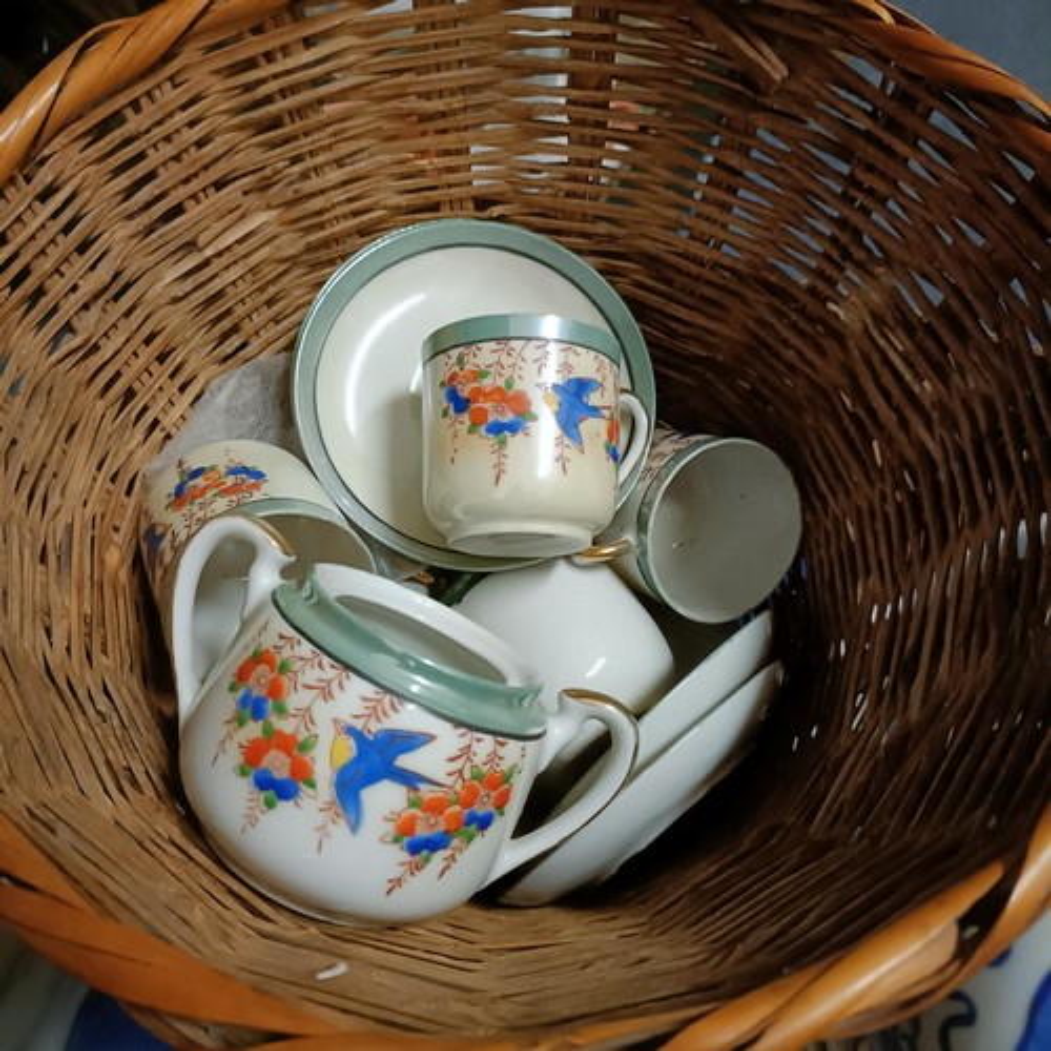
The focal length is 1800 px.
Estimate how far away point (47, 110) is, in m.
0.475
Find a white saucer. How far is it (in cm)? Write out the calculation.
Location: (389, 371)
Edge pixels: (322, 480), (541, 236)
Size in the image = √((541 − 322)² + (480 − 236)²) = 328 px
Real size ≈ 11.0 cm
Distance from the camera = focal length × real size ÷ size in the image = 1800 × 11.0 ÷ 328 = 60.4 cm
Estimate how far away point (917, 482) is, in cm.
55.5
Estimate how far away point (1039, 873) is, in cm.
39.9
